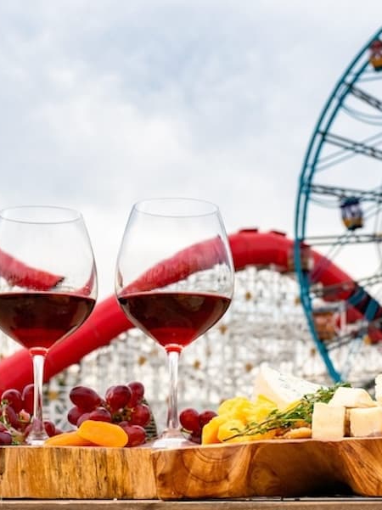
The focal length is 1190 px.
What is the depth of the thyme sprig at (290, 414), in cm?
126.0
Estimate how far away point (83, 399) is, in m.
1.690
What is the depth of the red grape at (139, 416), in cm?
169.5
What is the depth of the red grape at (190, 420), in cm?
173.2
